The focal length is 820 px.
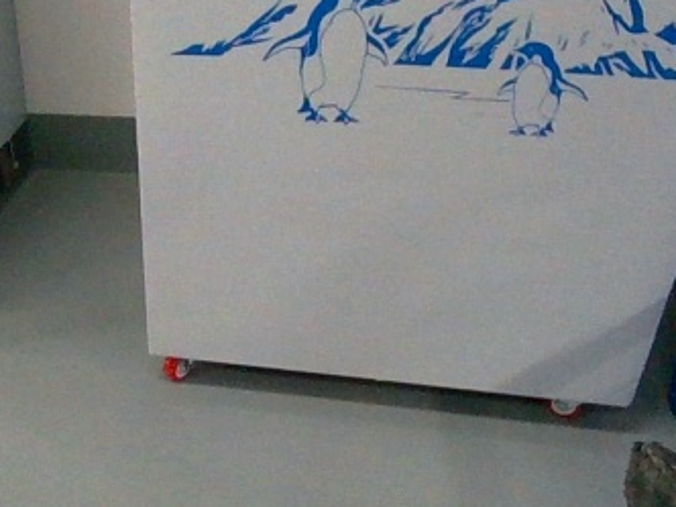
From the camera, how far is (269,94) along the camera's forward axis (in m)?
0.72

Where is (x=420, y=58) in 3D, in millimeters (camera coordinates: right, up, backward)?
(66, 160, -692)

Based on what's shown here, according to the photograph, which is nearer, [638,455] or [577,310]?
[638,455]

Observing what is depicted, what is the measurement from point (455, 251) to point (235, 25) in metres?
0.28

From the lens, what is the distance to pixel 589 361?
826mm

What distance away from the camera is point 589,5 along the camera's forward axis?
2.187ft

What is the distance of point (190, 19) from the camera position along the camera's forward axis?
0.69 meters

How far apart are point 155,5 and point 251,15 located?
0.08 m

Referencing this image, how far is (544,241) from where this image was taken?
0.77 meters

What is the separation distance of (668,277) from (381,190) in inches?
10.89

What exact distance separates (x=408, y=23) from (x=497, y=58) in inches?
3.07

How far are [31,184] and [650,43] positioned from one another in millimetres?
966

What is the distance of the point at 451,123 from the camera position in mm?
716

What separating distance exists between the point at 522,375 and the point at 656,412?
21.3cm

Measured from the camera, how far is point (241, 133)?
0.73 m

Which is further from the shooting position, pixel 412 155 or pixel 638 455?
pixel 412 155

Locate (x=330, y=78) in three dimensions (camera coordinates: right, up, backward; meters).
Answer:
(-0.008, 0.148, -0.704)

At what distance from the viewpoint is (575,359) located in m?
0.82

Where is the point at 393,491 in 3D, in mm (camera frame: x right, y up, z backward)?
(54, -233, -799)

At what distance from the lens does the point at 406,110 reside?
713 millimetres
